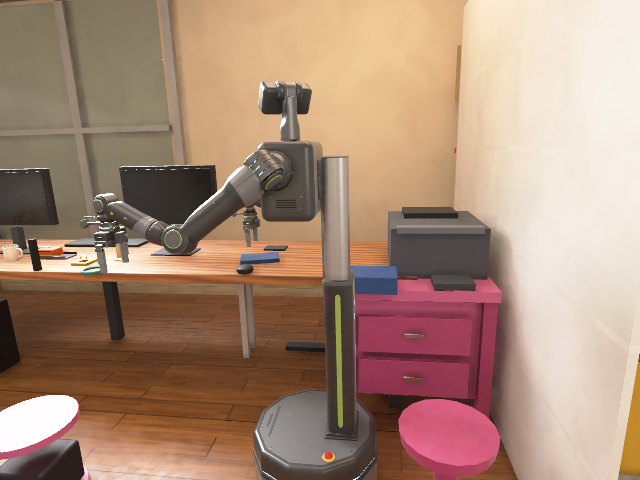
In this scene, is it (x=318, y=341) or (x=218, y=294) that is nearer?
(x=318, y=341)

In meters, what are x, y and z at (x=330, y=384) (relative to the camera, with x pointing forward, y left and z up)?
(1.587, -0.041, -0.561)

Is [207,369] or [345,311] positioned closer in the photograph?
[345,311]

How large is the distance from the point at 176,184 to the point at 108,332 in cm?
154.4

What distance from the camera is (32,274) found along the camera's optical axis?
226.9cm

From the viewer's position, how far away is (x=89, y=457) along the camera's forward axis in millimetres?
1924

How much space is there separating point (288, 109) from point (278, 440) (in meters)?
1.271

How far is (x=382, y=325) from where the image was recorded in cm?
189.7

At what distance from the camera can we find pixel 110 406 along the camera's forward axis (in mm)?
2299

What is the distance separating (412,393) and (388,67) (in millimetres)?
2519

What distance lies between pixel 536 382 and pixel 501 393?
1.556ft

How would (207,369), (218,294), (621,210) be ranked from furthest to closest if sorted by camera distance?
(218,294), (207,369), (621,210)

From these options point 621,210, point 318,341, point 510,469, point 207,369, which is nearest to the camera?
point 621,210

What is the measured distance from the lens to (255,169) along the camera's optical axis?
121.9 centimetres

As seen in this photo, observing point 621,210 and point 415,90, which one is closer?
point 621,210

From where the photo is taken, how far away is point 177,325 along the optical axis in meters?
3.312

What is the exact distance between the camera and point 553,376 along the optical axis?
4.558 feet

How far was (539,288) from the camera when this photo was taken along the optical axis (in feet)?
4.959

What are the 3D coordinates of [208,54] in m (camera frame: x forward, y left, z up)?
(3.463, 0.945, 1.573)

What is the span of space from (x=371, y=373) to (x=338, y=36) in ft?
8.677

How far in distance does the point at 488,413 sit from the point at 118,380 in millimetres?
2151

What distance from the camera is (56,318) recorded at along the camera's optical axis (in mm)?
3517

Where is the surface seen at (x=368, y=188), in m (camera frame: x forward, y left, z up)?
(3.548, -0.421, 0.447)
